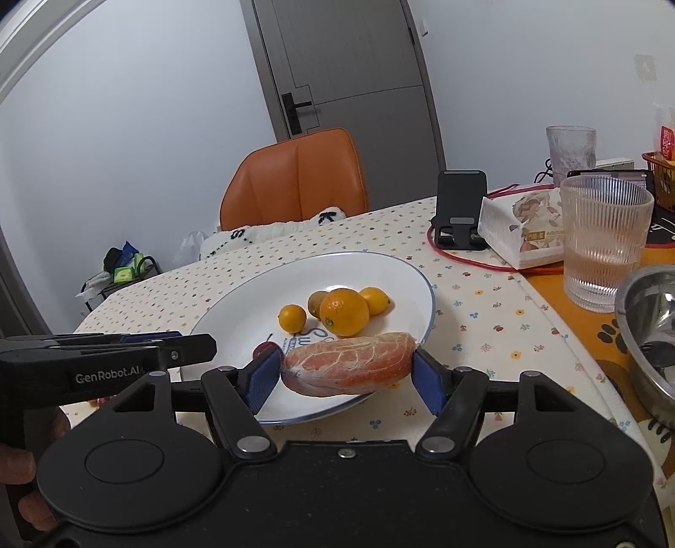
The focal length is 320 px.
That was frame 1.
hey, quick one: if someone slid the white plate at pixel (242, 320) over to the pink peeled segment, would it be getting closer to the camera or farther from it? closer
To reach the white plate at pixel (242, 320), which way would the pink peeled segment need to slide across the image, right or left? left
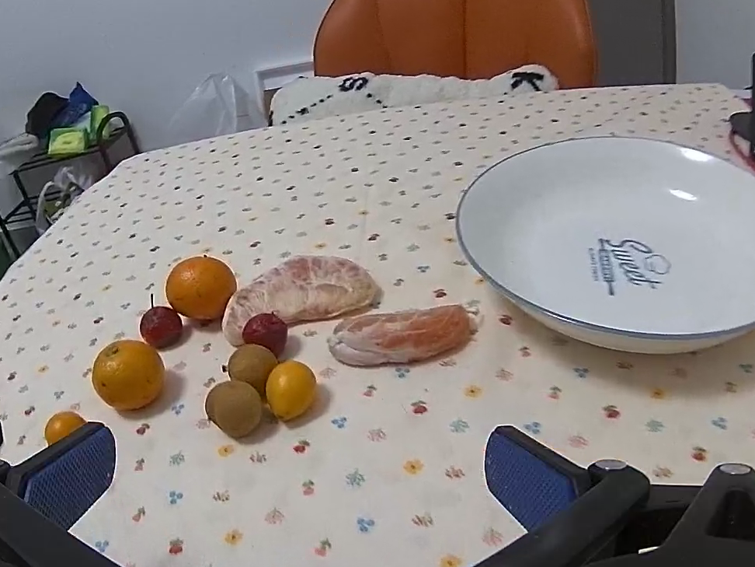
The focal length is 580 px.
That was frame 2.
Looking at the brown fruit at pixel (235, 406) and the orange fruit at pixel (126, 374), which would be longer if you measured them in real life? orange fruit
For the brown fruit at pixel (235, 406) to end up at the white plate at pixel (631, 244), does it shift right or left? right
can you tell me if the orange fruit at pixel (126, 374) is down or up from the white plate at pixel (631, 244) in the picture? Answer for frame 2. down
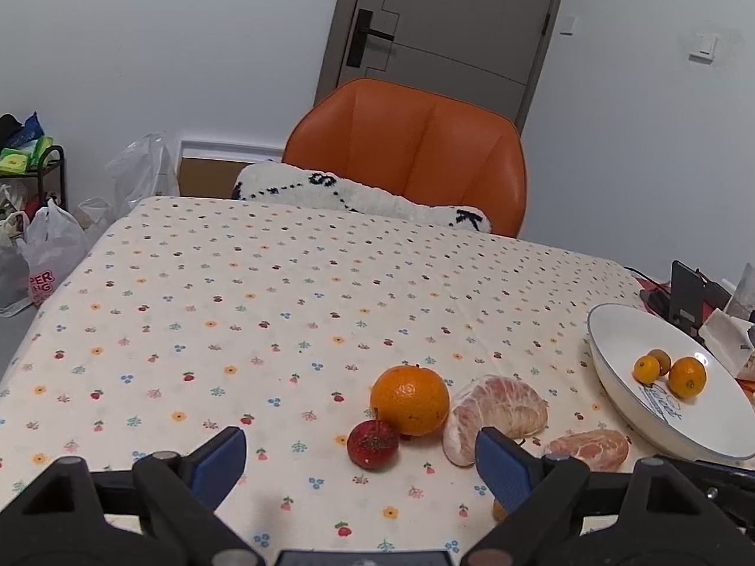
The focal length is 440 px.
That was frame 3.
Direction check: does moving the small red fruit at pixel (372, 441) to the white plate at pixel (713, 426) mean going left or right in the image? right
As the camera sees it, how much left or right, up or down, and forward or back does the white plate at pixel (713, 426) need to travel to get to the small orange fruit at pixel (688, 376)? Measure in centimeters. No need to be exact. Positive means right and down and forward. -3, -5, 1
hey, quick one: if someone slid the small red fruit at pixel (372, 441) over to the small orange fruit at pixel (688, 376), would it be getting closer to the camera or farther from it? farther
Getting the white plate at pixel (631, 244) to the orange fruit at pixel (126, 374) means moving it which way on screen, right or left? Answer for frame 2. left
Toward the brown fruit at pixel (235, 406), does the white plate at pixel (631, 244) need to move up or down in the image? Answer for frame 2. down
